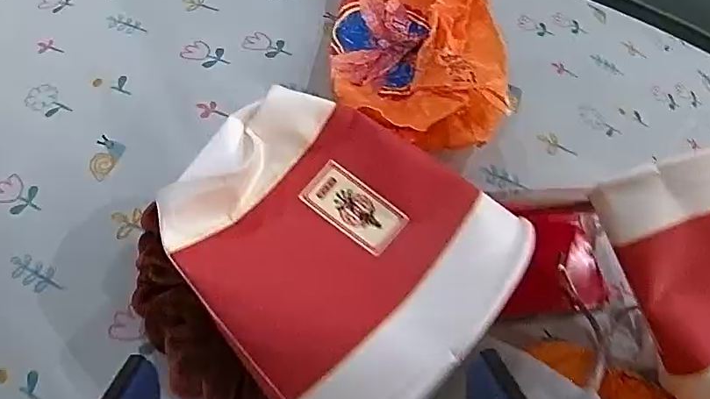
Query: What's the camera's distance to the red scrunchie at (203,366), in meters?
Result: 0.146 m
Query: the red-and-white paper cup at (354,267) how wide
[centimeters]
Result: 8.4 cm
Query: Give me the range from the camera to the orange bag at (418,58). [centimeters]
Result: 24.2 cm
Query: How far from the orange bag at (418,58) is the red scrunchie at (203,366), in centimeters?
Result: 17.1 cm
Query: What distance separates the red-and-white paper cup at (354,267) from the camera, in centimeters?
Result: 13.5 cm
